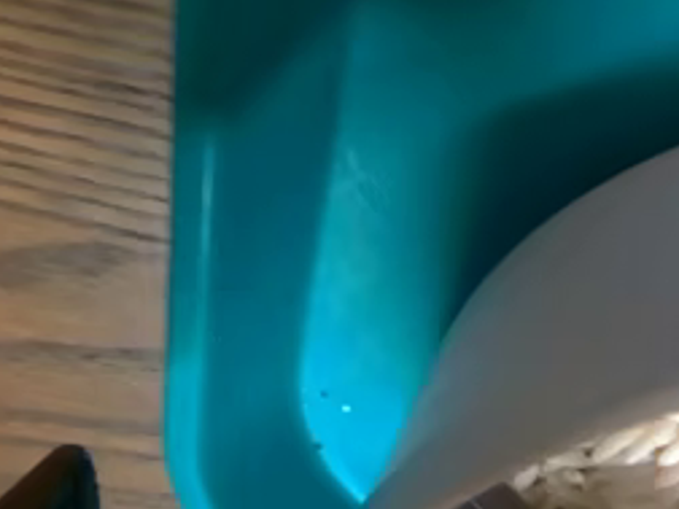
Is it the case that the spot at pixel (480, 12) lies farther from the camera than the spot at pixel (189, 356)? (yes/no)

no

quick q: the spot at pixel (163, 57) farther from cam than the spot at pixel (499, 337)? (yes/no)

yes

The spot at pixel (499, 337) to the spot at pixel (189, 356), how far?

The estimated distance from the spot at pixel (189, 356) to the spot at pixel (499, 337) is 1.8 in.

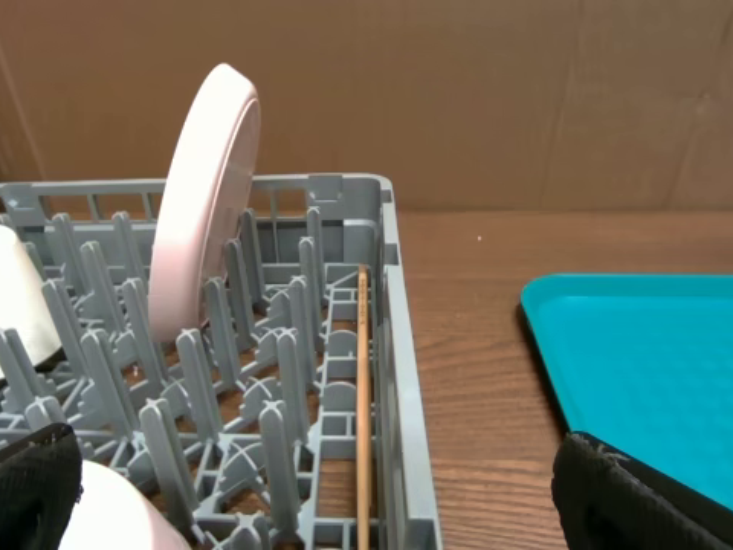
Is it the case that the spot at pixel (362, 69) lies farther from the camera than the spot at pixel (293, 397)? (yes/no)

yes

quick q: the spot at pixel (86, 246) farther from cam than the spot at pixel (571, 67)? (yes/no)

no

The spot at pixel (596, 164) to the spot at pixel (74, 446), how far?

The estimated distance from the spot at pixel (74, 446) to the spot at pixel (596, 164) is 24.0 in.

